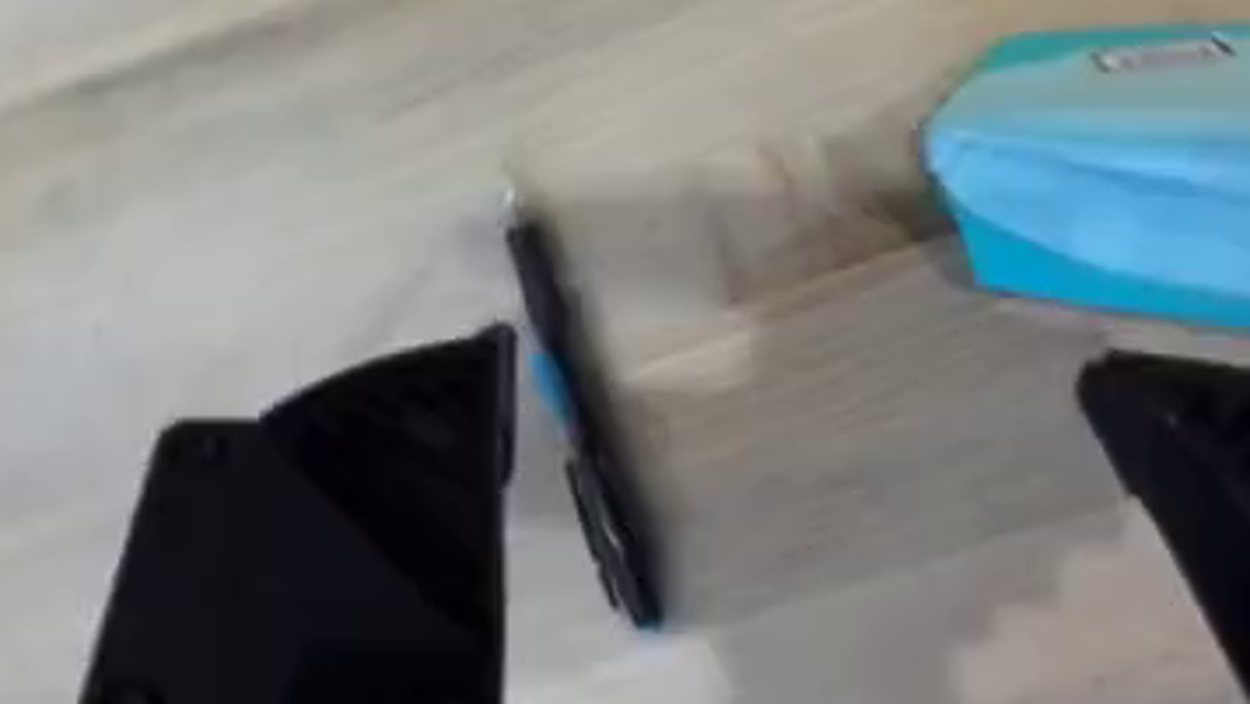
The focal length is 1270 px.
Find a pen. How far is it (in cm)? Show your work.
Location: (600, 474)
Opposite edges: (511, 191), (647, 625)
Apparent span = √((647 − 511)² + (625 − 191)²) = 455 px
Actual span ≈ 14.2 cm
Depth = focal length × actual span ÷ apparent span = 1270 × 14.2 ÷ 455 = 39.6 cm
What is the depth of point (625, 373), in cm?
40.2
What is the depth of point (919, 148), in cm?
39.1
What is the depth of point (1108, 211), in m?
0.32
